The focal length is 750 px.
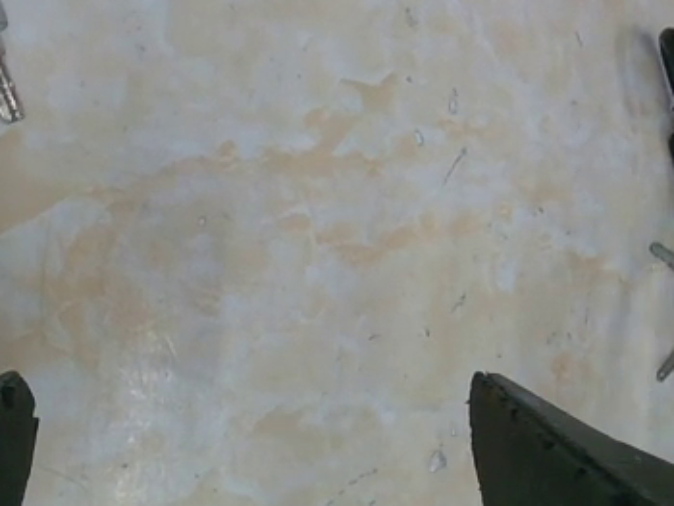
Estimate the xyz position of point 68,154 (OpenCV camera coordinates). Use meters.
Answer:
(-0.080, -0.029, 0.218)

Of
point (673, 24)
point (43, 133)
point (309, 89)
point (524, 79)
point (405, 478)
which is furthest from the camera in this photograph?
point (673, 24)

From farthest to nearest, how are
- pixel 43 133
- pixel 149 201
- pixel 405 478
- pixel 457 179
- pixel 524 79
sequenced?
pixel 524 79 > pixel 457 179 > pixel 405 478 > pixel 149 201 > pixel 43 133

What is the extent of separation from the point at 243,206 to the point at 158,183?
0.032 metres

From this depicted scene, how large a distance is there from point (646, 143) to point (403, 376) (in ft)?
0.641

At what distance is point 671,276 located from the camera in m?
0.412

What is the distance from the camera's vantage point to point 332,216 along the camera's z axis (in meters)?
0.277

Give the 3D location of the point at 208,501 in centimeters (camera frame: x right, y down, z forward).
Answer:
(-4.2, 8.2, 24.2)

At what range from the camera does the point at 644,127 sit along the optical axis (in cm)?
40.0

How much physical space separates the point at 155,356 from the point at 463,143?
0.160 meters

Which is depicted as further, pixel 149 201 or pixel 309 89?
pixel 309 89

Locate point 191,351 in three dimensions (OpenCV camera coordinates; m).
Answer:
(-0.047, 0.032, 0.240)

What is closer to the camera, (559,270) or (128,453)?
(128,453)

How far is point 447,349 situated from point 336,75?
0.385 feet

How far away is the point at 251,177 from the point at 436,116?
9.2 centimetres

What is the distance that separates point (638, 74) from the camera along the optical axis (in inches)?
15.66

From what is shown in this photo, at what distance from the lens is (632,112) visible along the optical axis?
0.395 meters

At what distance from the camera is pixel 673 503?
8.7cm

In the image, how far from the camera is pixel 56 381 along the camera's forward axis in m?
0.213

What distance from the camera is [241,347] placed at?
0.826 ft

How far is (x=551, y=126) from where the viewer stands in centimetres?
35.5

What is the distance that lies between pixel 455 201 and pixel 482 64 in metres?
0.060

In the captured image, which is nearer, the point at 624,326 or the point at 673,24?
the point at 624,326
